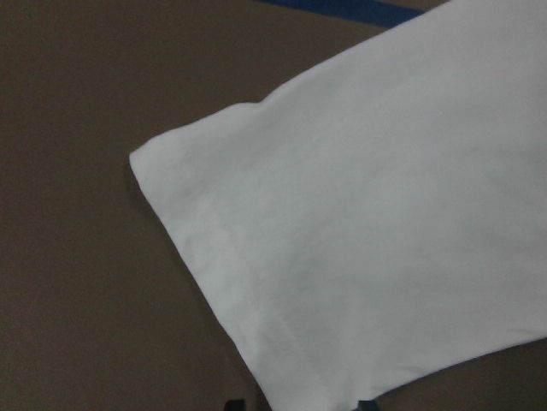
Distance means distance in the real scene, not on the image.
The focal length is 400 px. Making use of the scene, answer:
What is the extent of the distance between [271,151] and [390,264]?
6.8cm

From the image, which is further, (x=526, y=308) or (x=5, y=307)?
(x=526, y=308)

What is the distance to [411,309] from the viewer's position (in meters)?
0.166

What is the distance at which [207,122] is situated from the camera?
0.509ft

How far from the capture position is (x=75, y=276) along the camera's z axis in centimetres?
15.3

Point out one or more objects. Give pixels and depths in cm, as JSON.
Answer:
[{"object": "cuff", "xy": [255, 282], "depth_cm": 15.9}]

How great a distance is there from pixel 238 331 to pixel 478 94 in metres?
0.139

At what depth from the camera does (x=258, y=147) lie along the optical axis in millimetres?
158

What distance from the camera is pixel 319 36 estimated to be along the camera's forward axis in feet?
0.524

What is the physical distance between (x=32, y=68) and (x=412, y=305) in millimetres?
177

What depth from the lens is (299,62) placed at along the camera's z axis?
0.160m

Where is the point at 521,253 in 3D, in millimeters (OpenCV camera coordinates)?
(107, 20, 171)

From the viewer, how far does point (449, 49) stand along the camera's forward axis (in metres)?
0.165

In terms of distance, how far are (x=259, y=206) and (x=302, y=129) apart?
36 millimetres

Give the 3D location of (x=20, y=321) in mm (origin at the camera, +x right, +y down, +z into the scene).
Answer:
(-97, 44, 152)

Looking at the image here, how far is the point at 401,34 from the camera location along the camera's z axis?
6.40 inches
